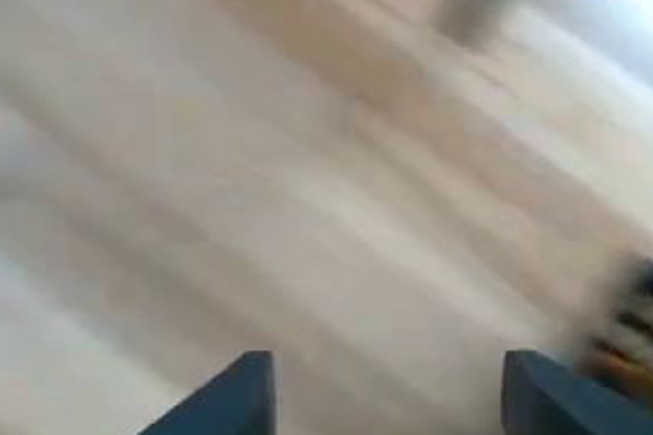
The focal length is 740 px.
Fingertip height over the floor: 166 millimeters
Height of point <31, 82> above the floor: 0 millimeters
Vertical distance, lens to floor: 273 millimeters
